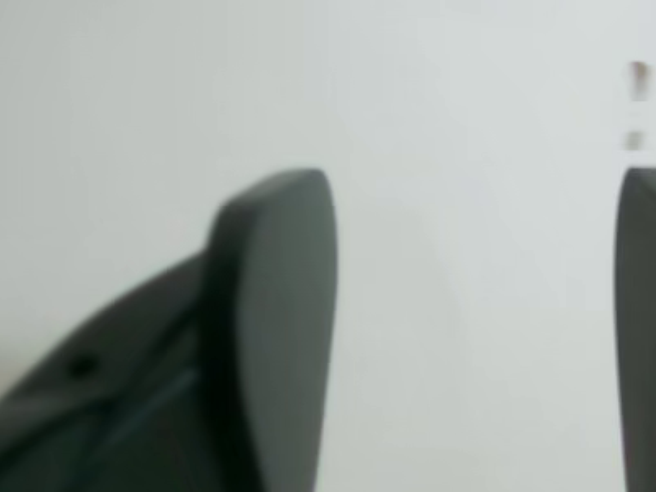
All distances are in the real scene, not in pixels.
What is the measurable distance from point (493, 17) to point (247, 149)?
0.213 feet

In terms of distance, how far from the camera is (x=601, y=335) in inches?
6.82

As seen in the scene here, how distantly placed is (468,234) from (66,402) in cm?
12.2

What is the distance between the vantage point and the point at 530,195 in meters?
0.189

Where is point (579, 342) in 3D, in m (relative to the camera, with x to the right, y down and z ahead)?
(0.051, 0.020, 0.174)

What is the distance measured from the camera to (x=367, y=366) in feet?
0.600

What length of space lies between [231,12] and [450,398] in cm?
11.1

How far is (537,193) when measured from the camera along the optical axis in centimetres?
18.8

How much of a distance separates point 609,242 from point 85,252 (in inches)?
4.50

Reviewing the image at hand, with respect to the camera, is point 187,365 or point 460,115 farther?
point 460,115

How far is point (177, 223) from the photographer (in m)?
0.206

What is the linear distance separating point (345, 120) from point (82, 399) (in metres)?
0.136

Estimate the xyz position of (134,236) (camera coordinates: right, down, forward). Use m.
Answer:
(-0.041, -0.002, 0.207)

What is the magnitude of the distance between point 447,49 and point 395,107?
0.019 m

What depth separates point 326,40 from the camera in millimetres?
217

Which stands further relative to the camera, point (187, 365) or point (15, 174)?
point (15, 174)

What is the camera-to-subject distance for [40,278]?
0.686 feet

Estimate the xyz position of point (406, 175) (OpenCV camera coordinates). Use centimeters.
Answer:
(1.8, -1.5, 19.7)

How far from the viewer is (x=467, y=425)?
173mm

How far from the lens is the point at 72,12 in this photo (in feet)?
0.778
